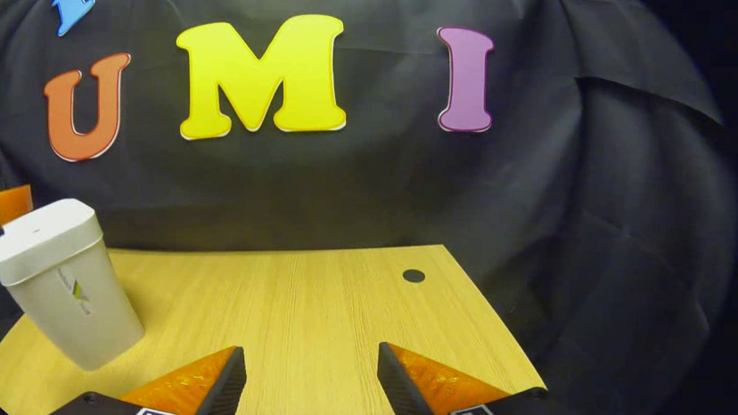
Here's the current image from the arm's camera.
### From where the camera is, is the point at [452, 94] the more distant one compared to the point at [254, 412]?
yep

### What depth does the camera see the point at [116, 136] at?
17.2 inches.

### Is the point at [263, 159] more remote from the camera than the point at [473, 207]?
nope

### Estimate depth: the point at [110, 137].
Looks like 17.0 inches.

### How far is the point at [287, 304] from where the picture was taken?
I'd say 20.4 inches.

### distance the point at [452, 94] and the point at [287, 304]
About 24.4 inches apart.

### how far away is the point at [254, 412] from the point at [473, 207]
Best guess: 27.2 inches.

